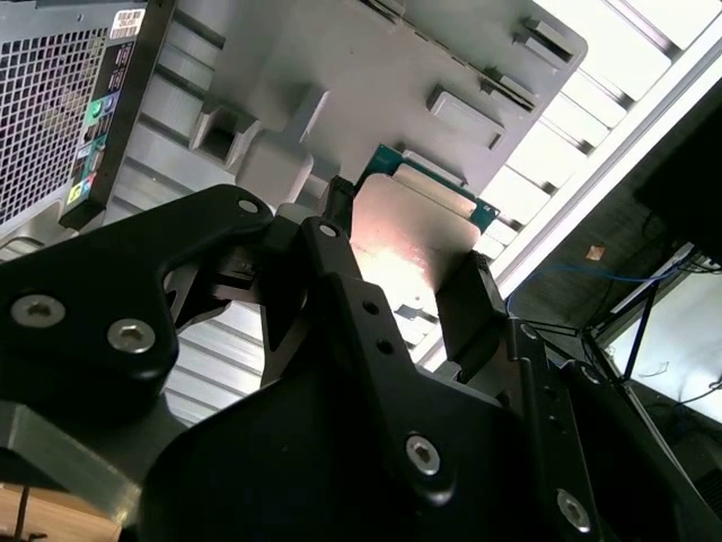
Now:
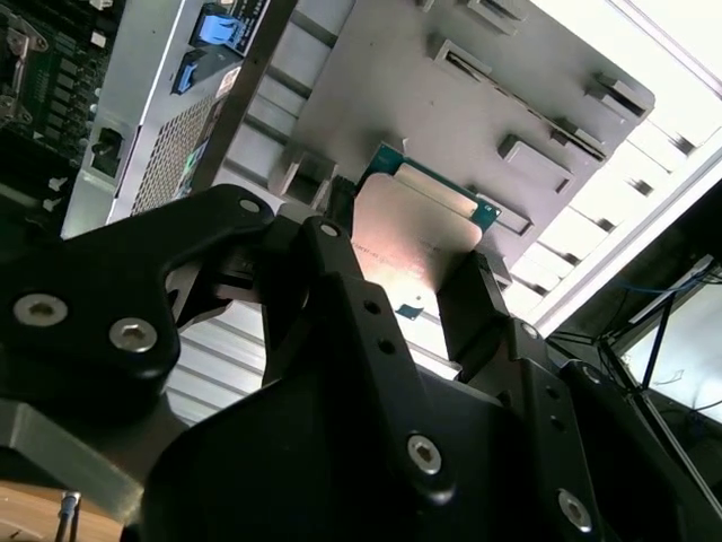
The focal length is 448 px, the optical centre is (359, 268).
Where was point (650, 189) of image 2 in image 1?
[591, 147]
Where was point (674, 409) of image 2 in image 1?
[661, 403]
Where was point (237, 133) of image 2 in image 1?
[149, 85]
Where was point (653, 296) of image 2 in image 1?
[635, 285]
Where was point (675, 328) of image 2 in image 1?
[658, 319]
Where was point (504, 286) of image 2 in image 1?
hidden
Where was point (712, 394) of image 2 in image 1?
[698, 387]
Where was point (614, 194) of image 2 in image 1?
[553, 153]
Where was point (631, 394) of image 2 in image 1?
[613, 385]
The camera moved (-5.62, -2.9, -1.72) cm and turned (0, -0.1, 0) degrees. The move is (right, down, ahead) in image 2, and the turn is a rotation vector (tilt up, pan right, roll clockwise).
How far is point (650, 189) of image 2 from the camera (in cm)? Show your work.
Same point in image 1: (591, 147)
Lens distortion: small
Without the rotation = (591, 147) rotated by (0, 0.1, 0) degrees = (592, 147)
Parallax in x = 592 - 650 = -58 px
Pixels from centre = 592 - 359 = 233 px
Depth = (focal length × move right - pixels from centre × move ahead) / parallax = (448 × (-5.62) - 233 × (-1.72)) / (-58) = (-2517.76 - (-400.76)) / (-58) = -2117 / (-58) = 36.5 cm
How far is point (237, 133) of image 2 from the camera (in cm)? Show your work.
Same point in image 1: (149, 85)
Lens distortion: small
Without the rotation = (149, 85) rotated by (0, 0.1, 0) degrees = (150, 85)
Parallax in x = 150 - 237 = -87 px
Pixels from centre = 150 - 359 = -209 px
Depth = (focal length × move right - pixels from centre × move ahead) / parallax = (448 × (-5.62) - (-209) × (-1.72)) / (-87) = (-2517.76 - 359.48) / (-87) = -2877.24 / (-87) = 33.1 cm
